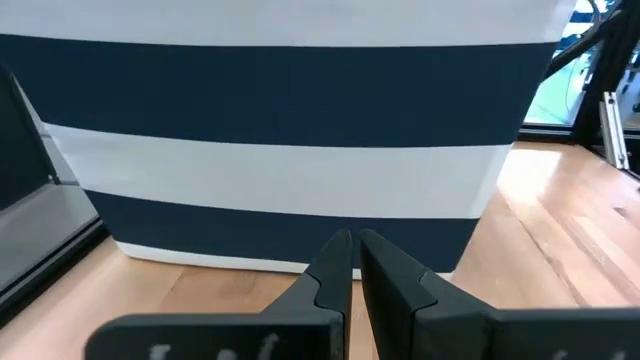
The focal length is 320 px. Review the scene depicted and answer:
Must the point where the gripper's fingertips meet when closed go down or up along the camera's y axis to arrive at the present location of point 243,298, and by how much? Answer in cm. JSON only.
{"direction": "down", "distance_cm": 8.7}

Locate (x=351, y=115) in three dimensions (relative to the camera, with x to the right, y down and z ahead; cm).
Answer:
(1.9, -4.4, 21.0)

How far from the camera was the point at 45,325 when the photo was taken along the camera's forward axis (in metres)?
0.266

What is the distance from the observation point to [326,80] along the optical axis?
19.6 cm

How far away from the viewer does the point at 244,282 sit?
315 millimetres

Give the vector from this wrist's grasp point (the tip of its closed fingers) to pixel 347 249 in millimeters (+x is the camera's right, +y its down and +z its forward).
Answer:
(-3, -1, -19)

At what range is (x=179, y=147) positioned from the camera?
236 mm

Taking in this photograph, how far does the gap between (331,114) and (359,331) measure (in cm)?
18.0

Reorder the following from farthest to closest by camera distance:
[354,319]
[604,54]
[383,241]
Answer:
[604,54], [354,319], [383,241]

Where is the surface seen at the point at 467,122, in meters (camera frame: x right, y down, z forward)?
(0.093, -0.040, 0.207)

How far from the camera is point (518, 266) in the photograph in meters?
0.339

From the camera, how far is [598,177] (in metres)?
0.522

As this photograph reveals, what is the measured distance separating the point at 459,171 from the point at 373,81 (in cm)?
9.2

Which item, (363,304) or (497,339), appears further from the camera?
(363,304)

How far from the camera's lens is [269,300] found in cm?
29.6

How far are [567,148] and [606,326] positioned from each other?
29.49 inches

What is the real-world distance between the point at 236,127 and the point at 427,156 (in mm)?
133

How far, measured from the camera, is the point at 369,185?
24.2 cm

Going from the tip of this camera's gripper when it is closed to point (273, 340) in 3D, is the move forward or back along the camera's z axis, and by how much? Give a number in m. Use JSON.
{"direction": "back", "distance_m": 0.074}

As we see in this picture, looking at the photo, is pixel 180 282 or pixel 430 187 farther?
pixel 180 282

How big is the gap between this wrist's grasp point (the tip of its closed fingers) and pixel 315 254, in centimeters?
19.1

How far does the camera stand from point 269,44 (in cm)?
18.6

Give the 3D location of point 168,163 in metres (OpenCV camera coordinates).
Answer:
(-0.118, -0.016, 0.247)

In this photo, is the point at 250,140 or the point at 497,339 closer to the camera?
the point at 497,339

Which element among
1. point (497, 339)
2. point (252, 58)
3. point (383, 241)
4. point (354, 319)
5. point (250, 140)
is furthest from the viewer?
point (354, 319)

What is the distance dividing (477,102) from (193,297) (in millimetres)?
282

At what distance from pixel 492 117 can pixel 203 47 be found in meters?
0.183
